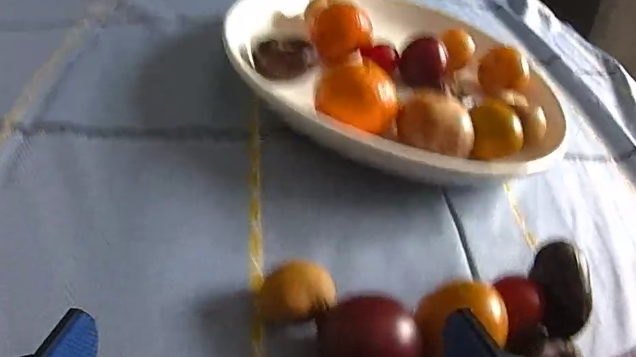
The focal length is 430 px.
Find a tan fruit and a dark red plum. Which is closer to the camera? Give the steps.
Tan fruit: pixel (296, 290), depth ≈ 15.4 cm
Dark red plum: pixel (368, 345), depth ≈ 13.2 cm
Compare the depths: 13.2 < 15.4
Closer: dark red plum
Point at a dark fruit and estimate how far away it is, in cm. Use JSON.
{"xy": [561, 287], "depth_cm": 15.0}
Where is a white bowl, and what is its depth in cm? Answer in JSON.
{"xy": [386, 8], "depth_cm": 36.4}
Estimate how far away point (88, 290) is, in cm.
16.7
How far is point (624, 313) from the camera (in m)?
0.179
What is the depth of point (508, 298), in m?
0.156
